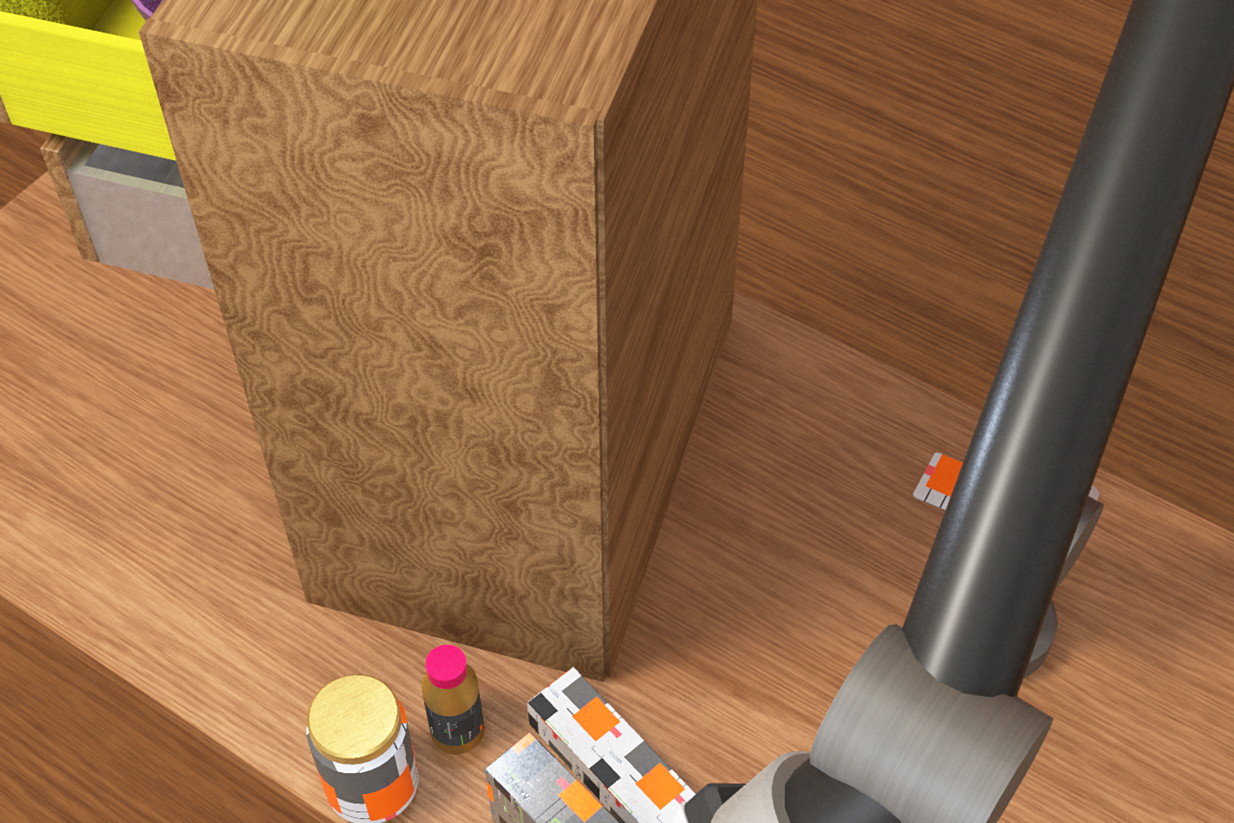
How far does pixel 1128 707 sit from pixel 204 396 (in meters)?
0.841

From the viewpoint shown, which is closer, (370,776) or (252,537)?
(370,776)

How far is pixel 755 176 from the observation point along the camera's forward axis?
287.3 centimetres

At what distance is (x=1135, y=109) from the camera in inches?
29.15

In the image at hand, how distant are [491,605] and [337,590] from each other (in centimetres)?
14.0

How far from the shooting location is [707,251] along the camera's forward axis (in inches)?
51.59

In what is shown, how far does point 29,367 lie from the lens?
5.025 feet

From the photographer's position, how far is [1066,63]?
10.003 ft

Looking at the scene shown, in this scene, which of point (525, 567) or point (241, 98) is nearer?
point (241, 98)

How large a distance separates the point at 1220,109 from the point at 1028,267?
2039 mm

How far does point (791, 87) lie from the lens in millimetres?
3011

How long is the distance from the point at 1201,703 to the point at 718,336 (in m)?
0.510

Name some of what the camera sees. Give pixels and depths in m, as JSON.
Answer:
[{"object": "jar", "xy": [362, 749], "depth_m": 1.172}]

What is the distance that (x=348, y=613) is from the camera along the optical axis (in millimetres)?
1373

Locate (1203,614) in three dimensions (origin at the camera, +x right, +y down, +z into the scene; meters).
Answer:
(0.484, 0.167, 1.370)

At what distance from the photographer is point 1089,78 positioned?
302.3cm

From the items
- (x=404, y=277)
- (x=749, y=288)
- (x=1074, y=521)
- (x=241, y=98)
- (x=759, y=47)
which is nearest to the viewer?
(x=1074, y=521)

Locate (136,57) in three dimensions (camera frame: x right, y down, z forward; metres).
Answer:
(-0.274, -0.202, 0.947)
